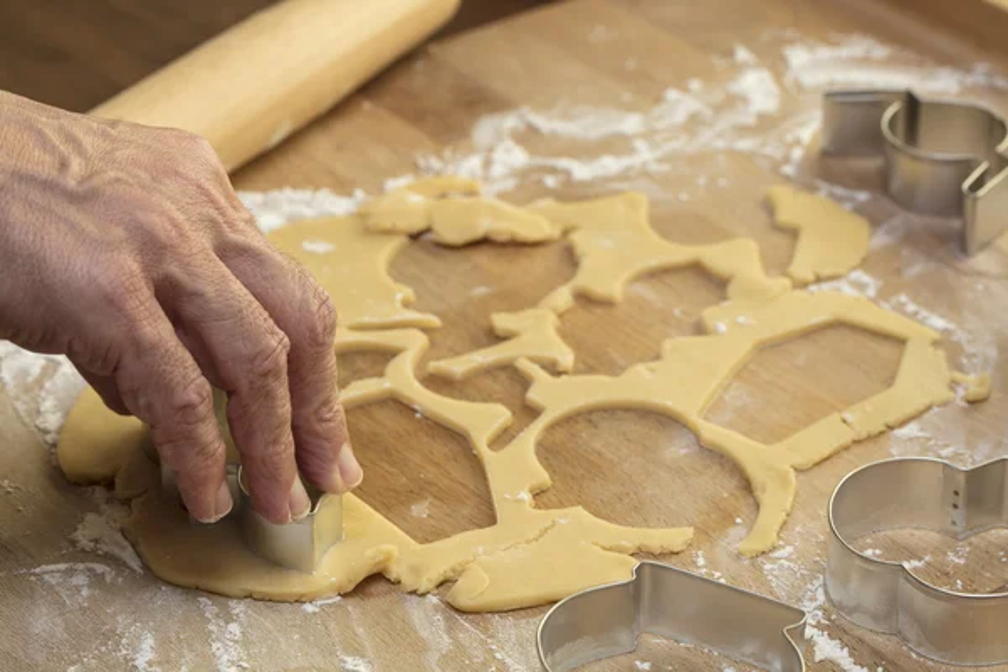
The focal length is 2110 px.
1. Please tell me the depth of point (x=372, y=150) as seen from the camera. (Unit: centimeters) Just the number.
84.9
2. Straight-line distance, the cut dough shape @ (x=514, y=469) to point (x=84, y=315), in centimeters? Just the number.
16.3
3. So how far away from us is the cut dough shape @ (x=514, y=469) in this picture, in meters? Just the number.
0.685
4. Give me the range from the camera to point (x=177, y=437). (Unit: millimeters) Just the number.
606
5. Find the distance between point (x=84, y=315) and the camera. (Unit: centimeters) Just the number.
58.7
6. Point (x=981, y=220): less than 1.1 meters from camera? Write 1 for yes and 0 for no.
1
